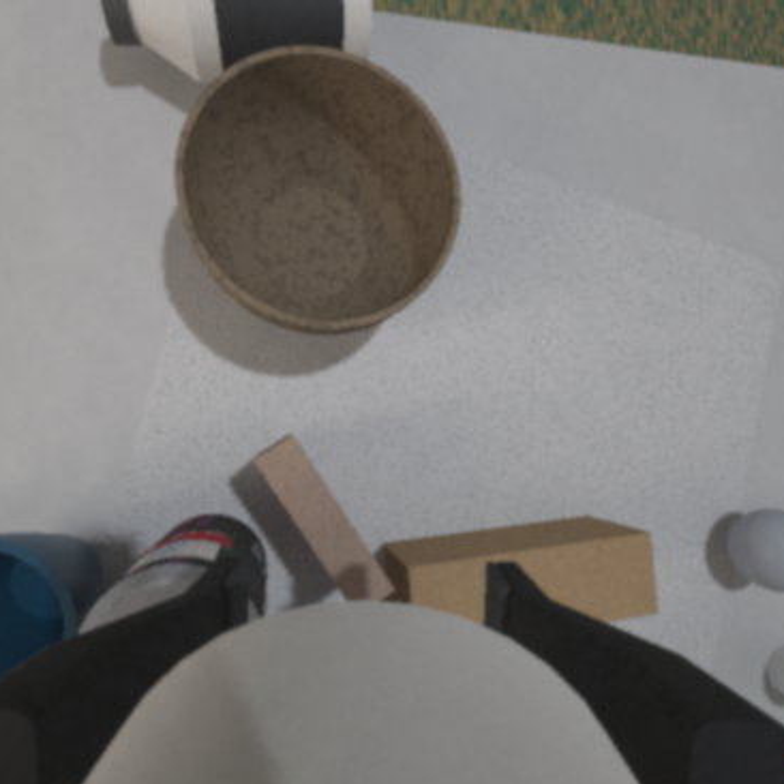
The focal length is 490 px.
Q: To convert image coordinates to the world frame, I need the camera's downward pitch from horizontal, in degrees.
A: 75°.
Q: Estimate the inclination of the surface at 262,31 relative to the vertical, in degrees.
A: 39°.
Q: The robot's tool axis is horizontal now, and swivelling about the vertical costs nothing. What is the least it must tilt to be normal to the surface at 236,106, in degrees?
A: 7°.
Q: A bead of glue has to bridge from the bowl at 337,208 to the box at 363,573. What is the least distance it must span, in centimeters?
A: 5.2 centimeters.
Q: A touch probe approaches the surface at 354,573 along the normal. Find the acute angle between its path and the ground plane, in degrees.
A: 90°.
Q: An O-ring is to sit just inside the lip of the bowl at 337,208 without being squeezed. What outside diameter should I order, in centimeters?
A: 13.3 centimeters.
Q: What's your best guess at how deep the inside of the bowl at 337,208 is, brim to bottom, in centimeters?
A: 7.1 centimeters.
